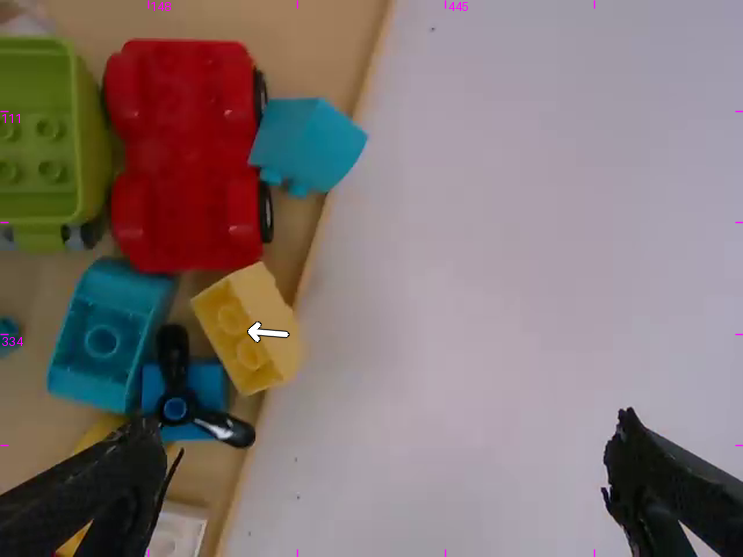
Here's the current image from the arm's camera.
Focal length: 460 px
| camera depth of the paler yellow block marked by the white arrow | 7.3 inches. |
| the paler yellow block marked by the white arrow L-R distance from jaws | 2.1 inches left. |
